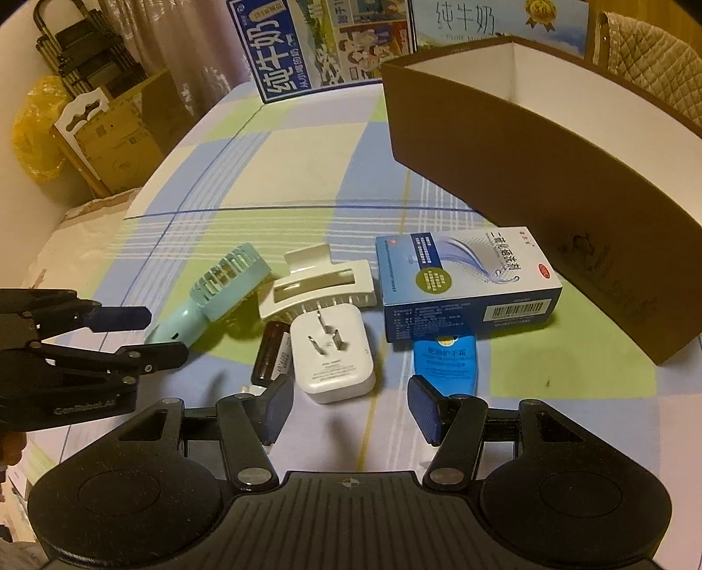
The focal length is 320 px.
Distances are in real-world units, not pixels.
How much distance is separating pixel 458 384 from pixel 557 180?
0.154m

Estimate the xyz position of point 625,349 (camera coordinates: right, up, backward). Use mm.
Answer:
(213, -35, -186)

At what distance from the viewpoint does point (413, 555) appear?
3.8cm

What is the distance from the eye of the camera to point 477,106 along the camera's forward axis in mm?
199

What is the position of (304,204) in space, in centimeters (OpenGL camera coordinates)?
(-4.7, 10.3, -33.0)

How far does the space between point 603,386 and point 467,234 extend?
151 millimetres

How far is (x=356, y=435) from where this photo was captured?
0.198 meters

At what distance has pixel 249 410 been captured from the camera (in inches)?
3.59

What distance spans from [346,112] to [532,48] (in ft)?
0.954

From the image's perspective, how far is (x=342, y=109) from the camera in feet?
1.433

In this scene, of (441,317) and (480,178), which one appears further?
(480,178)

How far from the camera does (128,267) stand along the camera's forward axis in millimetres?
334

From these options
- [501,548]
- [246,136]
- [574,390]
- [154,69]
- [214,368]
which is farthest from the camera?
[154,69]

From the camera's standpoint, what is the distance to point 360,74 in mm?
463

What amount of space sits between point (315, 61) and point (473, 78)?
274mm

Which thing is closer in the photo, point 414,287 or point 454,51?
point 414,287

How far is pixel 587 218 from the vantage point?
0.177m

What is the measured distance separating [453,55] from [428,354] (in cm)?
32.4

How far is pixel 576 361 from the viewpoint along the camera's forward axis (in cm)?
19.2

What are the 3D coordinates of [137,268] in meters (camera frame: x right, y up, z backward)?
(-0.250, 0.041, -0.329)

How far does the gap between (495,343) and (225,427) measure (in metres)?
0.192

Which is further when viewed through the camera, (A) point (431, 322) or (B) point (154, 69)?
(B) point (154, 69)

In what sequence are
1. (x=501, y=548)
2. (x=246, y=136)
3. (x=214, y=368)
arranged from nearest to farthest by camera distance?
1. (x=501, y=548)
2. (x=214, y=368)
3. (x=246, y=136)
